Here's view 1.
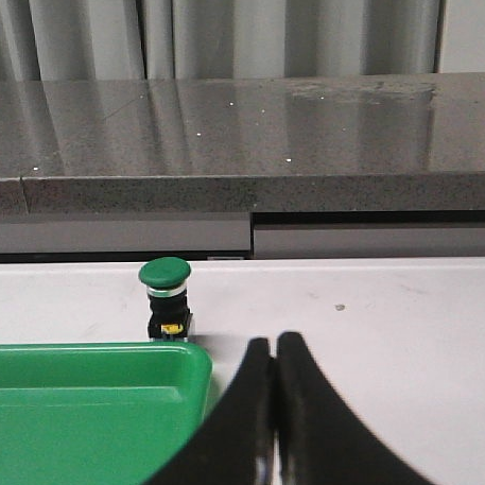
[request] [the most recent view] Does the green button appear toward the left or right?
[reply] left
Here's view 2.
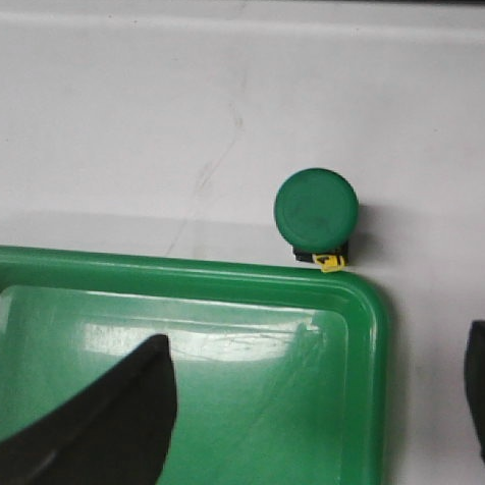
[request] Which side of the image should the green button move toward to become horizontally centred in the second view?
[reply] left
